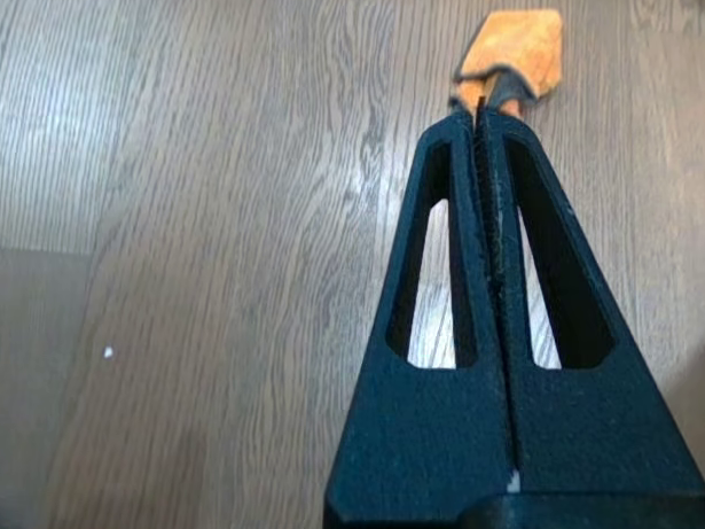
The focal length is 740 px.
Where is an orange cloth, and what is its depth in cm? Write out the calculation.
Position in the image: (518, 39)
Edges: (463, 60), (559, 60)
Apparent span = 559 - 463 = 96 px
Physical span ≈ 10.1 cm
Distance = focal length * physical span / apparent span = 740 * 10.1 / 96 = 77.9 cm
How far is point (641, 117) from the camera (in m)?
0.78
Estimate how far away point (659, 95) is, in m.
0.79
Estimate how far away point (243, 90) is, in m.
0.74
